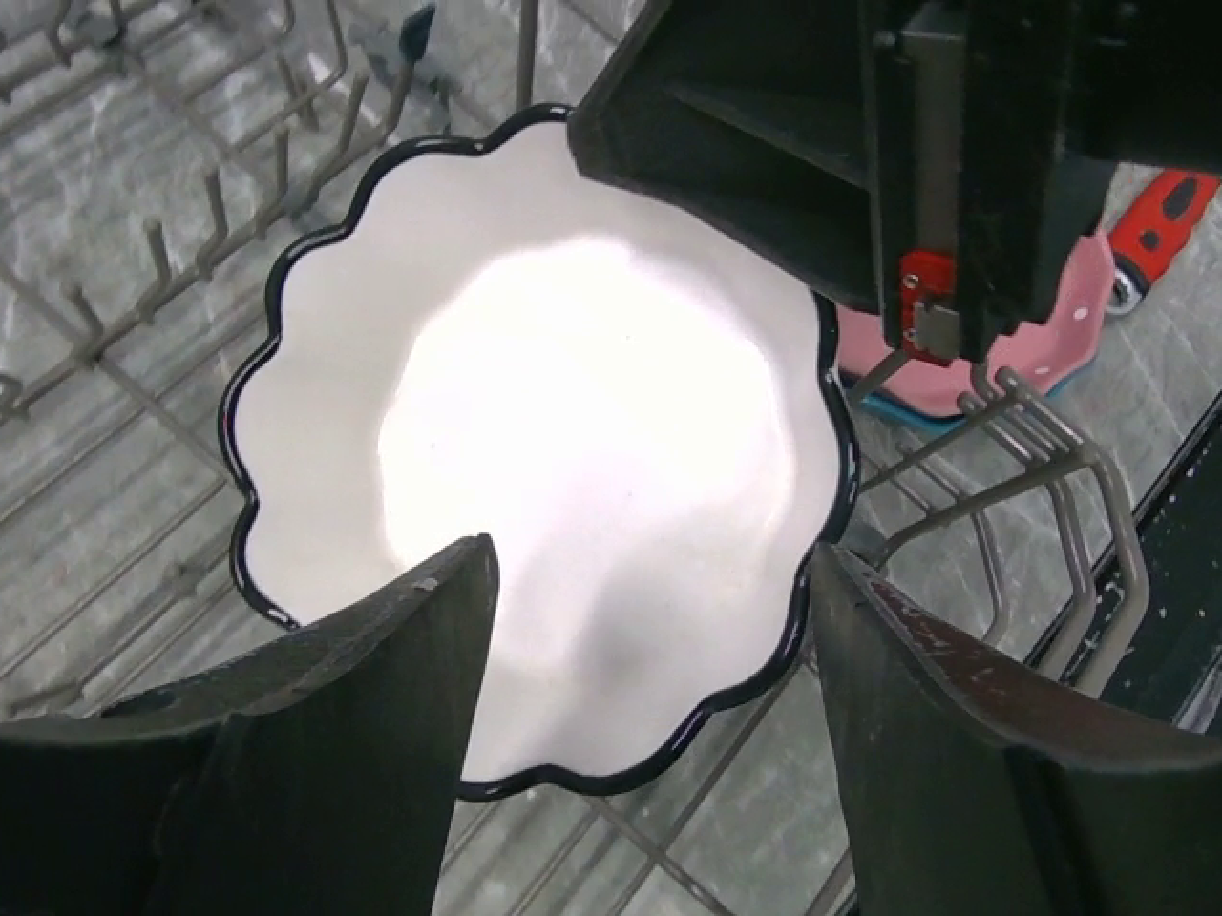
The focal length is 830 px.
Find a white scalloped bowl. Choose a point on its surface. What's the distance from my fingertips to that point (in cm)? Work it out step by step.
Where the fingertips would meet: at (653, 560), depth ≈ 14.9 cm
White scalloped bowl: at (539, 376), depth ≈ 19.4 cm
Ahead = object depth − fingertip depth = 19.4 − 14.9 = 4.5 cm
Right of the fingertips ≈ -2.9 cm
Down from the fingertips ≈ -3.8 cm
Straight-line distance = √(ahead² + right² + down²) = √(4.5² + (-2.9)² + (-3.8)²) = 6.6 cm
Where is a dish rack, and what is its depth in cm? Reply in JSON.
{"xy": [130, 138], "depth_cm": 35.3}
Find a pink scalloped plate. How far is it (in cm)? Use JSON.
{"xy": [1045, 352], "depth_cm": 38.9}
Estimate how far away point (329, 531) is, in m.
0.194
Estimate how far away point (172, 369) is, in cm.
32.7
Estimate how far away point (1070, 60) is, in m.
0.077
